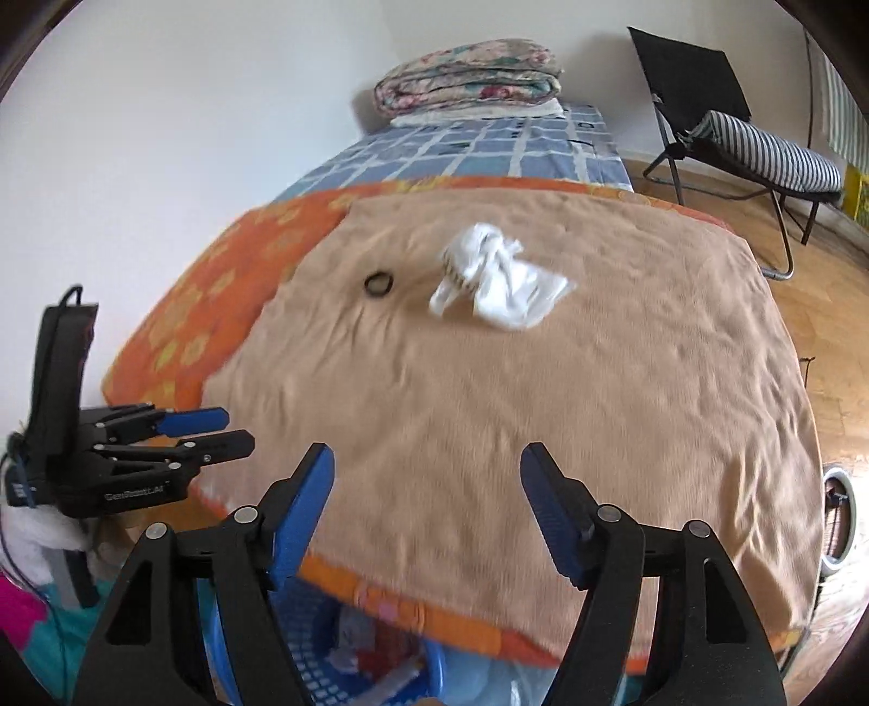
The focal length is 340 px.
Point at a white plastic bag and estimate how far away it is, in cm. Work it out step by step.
Position in the image: (514, 295)
Opposite edges: (443, 253), (537, 323)
Apparent span = √((537 − 443)² + (323 − 253)²) = 117 px
Real span ≈ 10.4 cm
Distance from the camera = focal length × real span ÷ apparent span = 340 × 10.4 ÷ 117 = 30.2 cm
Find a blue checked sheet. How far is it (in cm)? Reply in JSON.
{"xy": [574, 148], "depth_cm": 64.6}
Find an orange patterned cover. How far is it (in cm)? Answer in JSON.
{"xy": [206, 315], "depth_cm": 47.8}
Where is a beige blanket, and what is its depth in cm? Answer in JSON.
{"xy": [659, 383], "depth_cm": 22.8}
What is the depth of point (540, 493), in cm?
9.3
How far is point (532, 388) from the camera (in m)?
0.252
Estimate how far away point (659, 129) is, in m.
1.039
